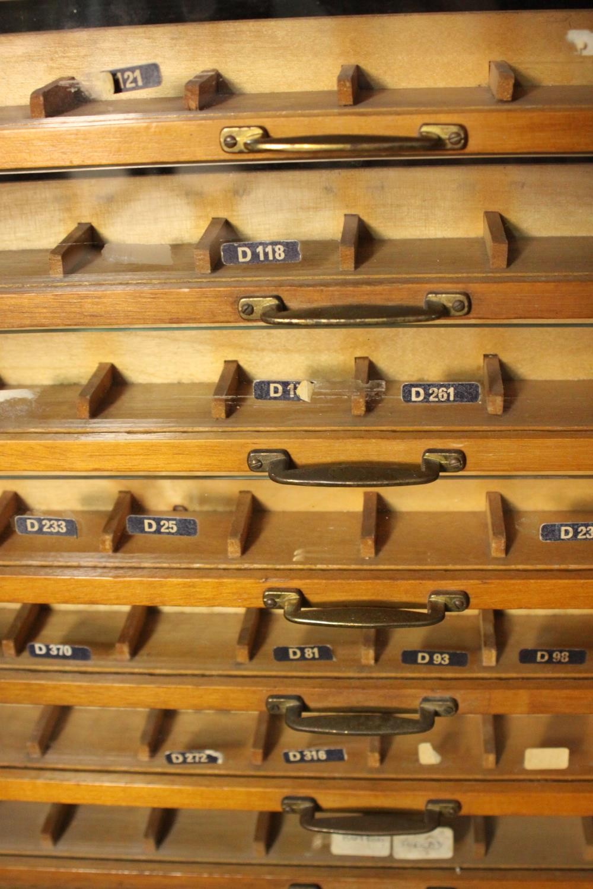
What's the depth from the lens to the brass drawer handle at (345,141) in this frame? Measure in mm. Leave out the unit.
641
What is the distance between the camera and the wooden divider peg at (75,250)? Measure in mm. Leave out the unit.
700
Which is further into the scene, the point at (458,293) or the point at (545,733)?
point at (545,733)
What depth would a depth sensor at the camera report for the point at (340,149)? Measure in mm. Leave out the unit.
642
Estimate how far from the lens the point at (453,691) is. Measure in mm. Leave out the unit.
785
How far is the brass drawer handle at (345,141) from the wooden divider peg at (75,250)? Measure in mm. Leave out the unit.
144
